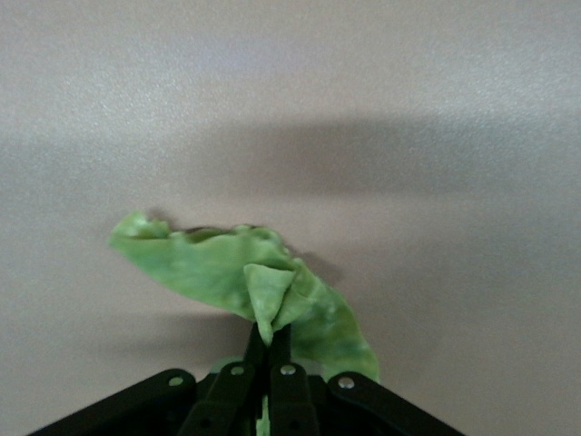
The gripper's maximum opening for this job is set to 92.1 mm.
### How far off is the leaf at [246, 282] from whoever took this picture, in metres? Number only.
0.143

### Tell me whether the spot at [306, 327] is closer to the camera than the spot at [259, 40].
no

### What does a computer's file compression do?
It reduces the amount of storage space a file takes up.

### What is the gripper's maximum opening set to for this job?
92.1 mm

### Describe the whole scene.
A black gripper reaches in from the bottom edge, with its jaws at a crinkled, leafy green item. Behind it is a plain, grayish-beige surface with soft shadows across it.

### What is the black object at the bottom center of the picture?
It is a gripper with black jaws.

### What depth does the camera see the spot at [360, 16] at, in metres? Number only.
0.132

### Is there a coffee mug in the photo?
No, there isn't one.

